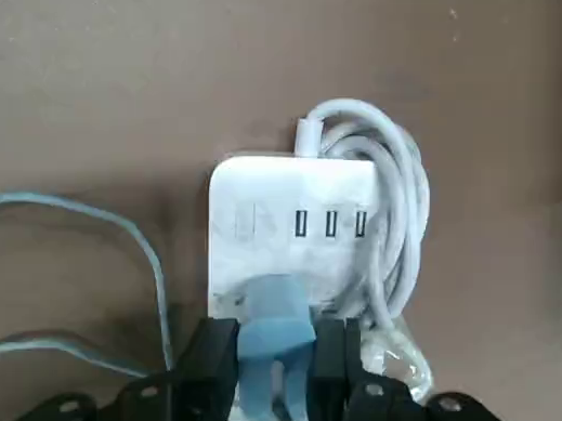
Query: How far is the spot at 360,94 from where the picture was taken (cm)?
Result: 22.1 cm.
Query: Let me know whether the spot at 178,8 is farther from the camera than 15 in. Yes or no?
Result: No.
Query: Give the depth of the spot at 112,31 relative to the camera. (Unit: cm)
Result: 17.7 cm.
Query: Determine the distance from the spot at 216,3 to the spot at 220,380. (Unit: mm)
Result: 158 mm.
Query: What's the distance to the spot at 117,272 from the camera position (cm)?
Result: 19.9 cm.
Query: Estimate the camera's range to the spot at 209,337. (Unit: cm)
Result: 13.0 cm.
